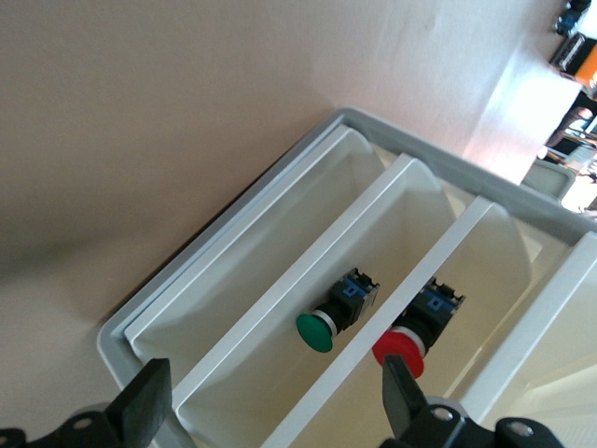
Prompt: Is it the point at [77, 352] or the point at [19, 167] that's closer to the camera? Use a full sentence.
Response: In the depth comparison of the point at [77, 352] and the point at [19, 167], the closer one is the point at [19, 167].

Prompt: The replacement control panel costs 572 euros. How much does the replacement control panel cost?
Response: The replacement control panel costs 572 euros.

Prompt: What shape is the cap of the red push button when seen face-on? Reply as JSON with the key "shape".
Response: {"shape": "round"}

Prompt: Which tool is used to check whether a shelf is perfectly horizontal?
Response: A spirit level.

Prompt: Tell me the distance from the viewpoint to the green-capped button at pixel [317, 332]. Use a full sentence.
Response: The camera sees the green-capped button at pixel [317, 332] at a depth of 29.9 centimetres.

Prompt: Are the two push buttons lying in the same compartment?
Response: No, in separate ones.

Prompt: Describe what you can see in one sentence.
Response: A grey-rimmed bin with white dividers sits on a smooth surface, holding a green push button and a red push button in separate compartments, with dark gripper fingers at the bottom of the view.

